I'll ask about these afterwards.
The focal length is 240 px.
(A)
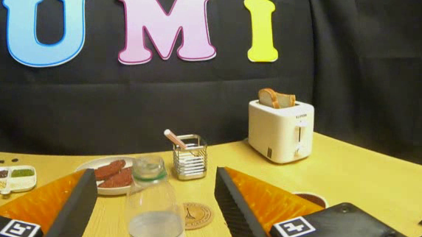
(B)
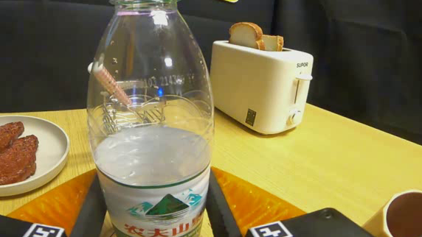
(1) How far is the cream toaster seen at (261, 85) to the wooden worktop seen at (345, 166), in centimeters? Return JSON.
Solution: {"result_cm": 22.7}
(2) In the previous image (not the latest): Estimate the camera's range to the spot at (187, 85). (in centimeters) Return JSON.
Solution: {"result_cm": 81.8}
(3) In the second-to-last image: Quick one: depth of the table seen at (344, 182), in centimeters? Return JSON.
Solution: {"result_cm": 50.6}
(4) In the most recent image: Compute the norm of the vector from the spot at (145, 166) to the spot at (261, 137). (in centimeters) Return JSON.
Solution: {"result_cm": 35.8}
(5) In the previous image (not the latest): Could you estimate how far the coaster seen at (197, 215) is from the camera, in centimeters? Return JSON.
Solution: {"result_cm": 41.0}
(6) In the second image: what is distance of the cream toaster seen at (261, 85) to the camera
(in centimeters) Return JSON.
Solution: {"result_cm": 40.8}
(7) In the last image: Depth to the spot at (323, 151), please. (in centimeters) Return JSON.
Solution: {"result_cm": 41.0}
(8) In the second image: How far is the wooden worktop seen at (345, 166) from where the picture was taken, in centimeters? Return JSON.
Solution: {"result_cm": 36.5}
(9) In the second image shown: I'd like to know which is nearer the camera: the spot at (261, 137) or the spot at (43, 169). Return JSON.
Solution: {"result": "spot at (43, 169)"}
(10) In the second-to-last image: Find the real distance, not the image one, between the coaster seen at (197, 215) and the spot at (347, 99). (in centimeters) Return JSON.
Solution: {"result_cm": 102.8}
